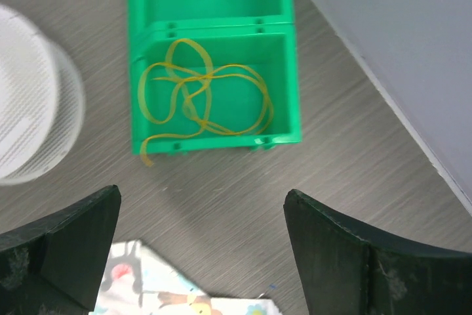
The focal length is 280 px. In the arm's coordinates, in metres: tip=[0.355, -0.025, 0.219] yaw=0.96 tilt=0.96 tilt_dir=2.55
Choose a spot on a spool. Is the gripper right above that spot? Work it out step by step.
Spool: pixel (8, 90)
Where the gripper would land: (208, 190)
Error right in the image ≈ -0.210 m
Error up in the image ≈ 0.106 m
Image right, in the arm's axes = (cos(yaw), sin(yaw)) = (cos(0.96), sin(0.96)) = (0.574, 0.819)
Image up, in the arm's axes = (-sin(yaw), cos(yaw)) = (-0.819, 0.574)
Move = error right * image right + error up * image up = -0.210 * (0.574, 0.819) + 0.106 * (-0.819, 0.574) = (-0.207, -0.111) m
Target = tip + move = (0.355, -0.025) + (-0.207, -0.111) = (0.148, -0.136) m
Distance to move = sqrt((-0.207)^2 + (-0.111)^2) = 0.235 m
Lined up (within 0.02 m)? 0.235 >= 0.02, so no
